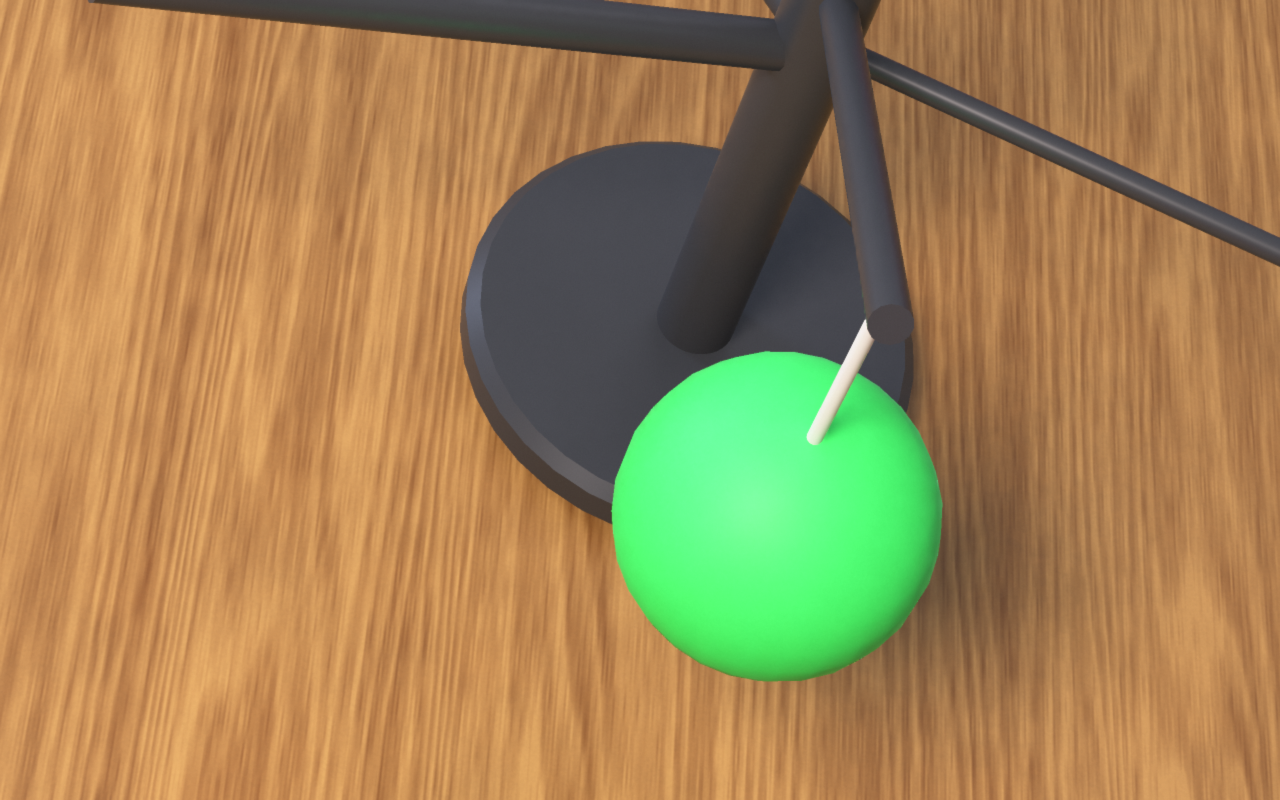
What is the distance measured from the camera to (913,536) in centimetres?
56.2

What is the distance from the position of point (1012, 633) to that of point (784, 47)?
0.535ft

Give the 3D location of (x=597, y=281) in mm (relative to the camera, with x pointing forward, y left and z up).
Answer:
(723, 10, 28)

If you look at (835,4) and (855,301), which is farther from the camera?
(855,301)

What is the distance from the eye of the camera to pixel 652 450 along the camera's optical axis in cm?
56.6

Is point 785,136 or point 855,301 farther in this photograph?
point 855,301

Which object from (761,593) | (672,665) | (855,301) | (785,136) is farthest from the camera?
(855,301)

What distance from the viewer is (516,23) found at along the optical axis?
60.0 centimetres

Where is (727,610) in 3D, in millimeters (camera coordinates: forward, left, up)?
(557, -16, -38)

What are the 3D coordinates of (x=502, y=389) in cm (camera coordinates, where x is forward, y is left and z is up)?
(70.2, 3.2, 0.2)

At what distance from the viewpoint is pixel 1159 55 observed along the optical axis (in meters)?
0.819

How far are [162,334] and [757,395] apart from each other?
19.7 centimetres

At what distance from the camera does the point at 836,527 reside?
55.2cm

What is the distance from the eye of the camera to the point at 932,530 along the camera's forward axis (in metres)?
0.569

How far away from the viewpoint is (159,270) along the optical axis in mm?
715

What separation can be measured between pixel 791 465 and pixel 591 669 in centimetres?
14.6

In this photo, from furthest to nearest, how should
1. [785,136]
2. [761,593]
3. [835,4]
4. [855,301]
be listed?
1. [855,301]
2. [785,136]
3. [835,4]
4. [761,593]

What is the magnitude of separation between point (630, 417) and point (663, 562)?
14.7 cm

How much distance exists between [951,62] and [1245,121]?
8.1 centimetres

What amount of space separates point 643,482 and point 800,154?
11.7cm

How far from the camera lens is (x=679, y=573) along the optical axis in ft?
1.832

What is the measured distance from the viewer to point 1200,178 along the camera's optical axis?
79.9 cm
